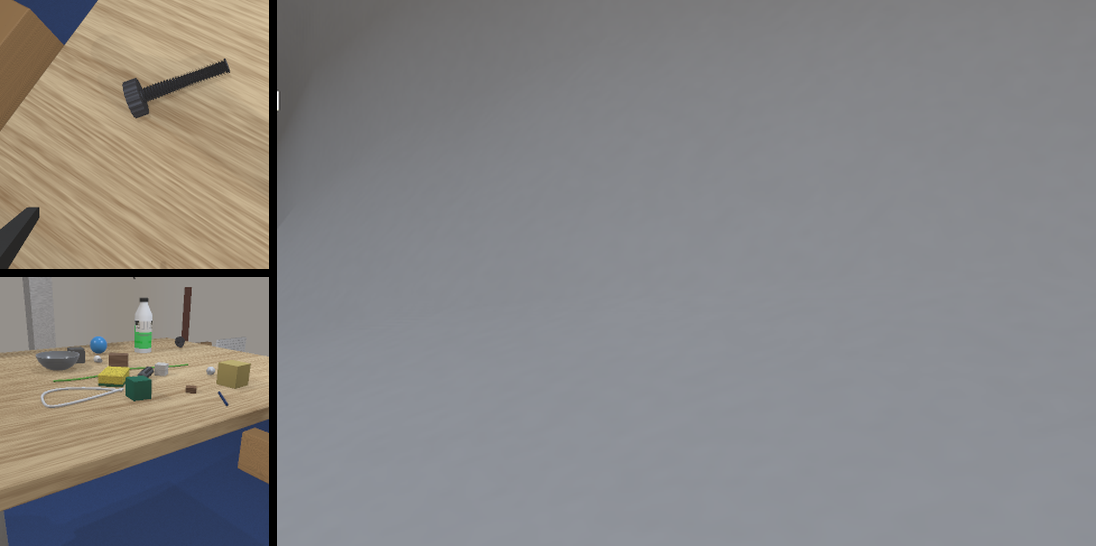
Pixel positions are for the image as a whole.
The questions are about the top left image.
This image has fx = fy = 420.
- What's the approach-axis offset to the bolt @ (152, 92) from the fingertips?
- Approximately 27 centimetres.
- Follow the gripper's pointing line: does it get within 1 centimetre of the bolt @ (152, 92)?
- No.
